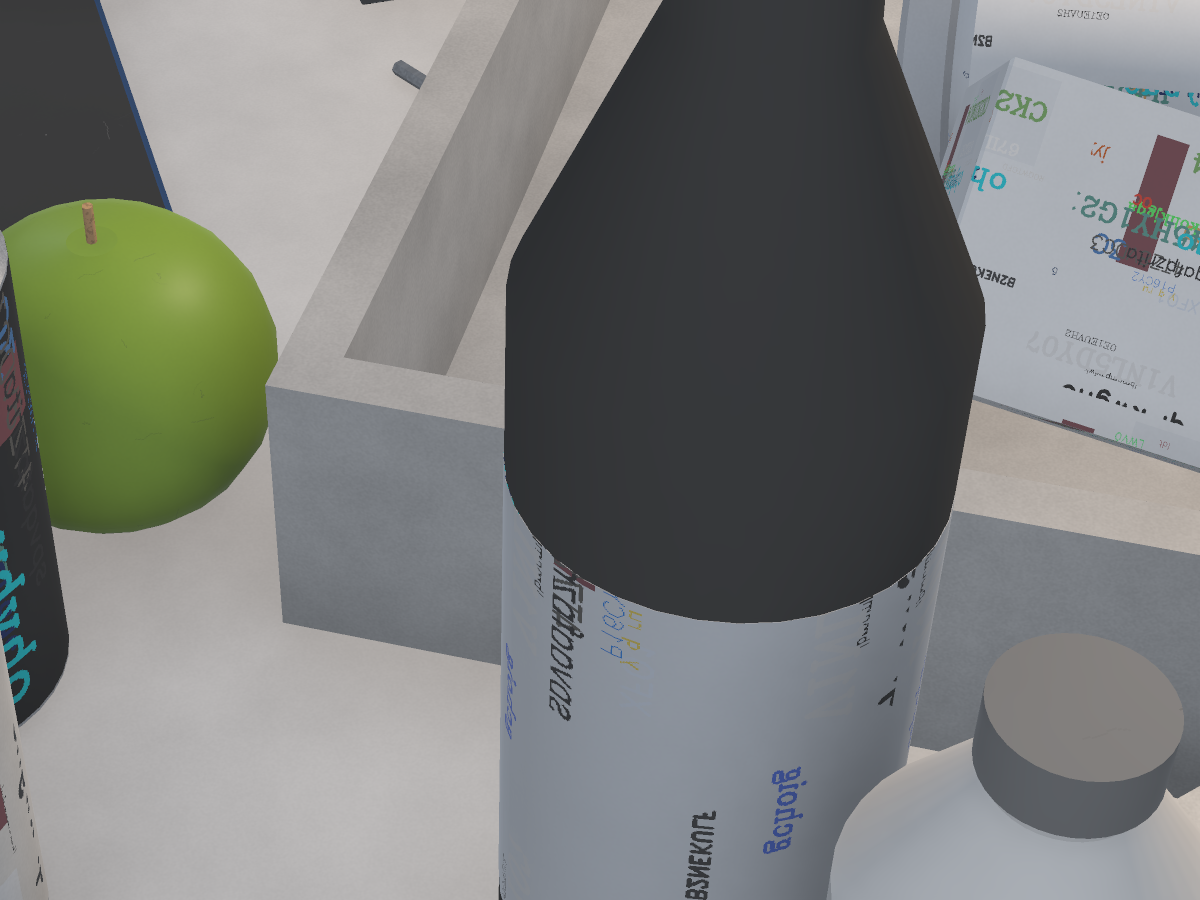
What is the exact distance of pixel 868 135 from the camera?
348 millimetres

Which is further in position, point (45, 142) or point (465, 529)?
point (45, 142)

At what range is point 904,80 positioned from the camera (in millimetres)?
358

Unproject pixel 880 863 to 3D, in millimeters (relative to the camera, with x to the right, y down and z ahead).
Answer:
(45, 66, 389)

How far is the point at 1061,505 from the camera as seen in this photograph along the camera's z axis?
1.690 feet

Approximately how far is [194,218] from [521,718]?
12.42 inches

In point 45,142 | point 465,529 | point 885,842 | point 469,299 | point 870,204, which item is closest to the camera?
point 870,204

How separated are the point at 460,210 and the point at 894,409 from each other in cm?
28.7

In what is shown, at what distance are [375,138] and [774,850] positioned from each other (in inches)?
14.49

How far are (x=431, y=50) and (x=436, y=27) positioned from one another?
1.4cm

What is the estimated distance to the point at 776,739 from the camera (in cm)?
40.1

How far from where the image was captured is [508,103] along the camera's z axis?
0.667 metres

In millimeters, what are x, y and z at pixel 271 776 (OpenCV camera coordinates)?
(-74, 74, 549)

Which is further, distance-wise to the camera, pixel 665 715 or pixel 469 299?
pixel 469 299

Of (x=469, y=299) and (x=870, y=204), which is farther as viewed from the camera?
(x=469, y=299)

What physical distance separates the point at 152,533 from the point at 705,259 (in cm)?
29.0

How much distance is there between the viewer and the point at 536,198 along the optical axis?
0.711m

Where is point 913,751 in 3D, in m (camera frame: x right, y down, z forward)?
(0.072, 0.070, 0.562)

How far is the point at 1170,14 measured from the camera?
62.3cm

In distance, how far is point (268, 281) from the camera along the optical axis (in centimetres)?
68.3

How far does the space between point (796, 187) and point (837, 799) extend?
123 millimetres

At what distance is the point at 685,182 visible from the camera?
348mm

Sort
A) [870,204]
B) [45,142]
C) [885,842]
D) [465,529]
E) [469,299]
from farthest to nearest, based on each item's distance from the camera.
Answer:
[45,142], [469,299], [465,529], [885,842], [870,204]
